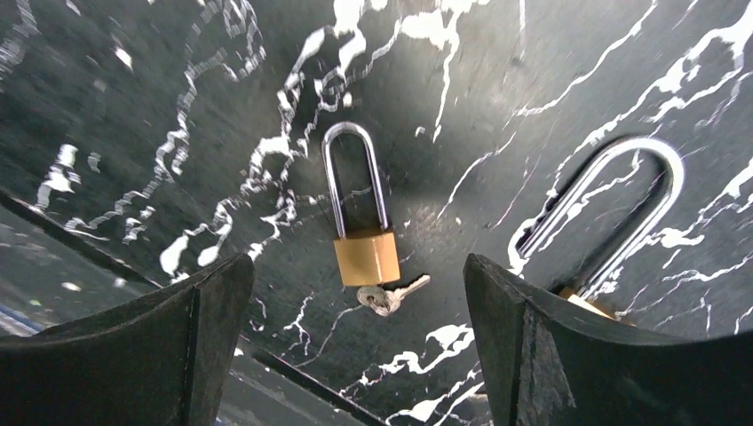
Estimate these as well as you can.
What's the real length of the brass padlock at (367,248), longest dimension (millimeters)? 80mm
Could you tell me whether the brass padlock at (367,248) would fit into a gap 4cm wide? Yep
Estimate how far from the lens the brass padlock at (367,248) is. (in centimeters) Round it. 19cm
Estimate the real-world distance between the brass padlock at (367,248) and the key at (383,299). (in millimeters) 34mm
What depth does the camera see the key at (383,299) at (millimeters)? 203mm
